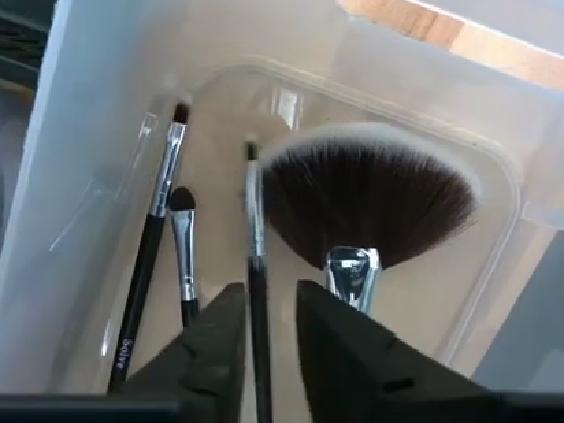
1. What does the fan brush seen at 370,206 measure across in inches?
1.3 inches
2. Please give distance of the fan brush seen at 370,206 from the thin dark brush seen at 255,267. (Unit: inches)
1.7 inches
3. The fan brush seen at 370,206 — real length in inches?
2.5 inches
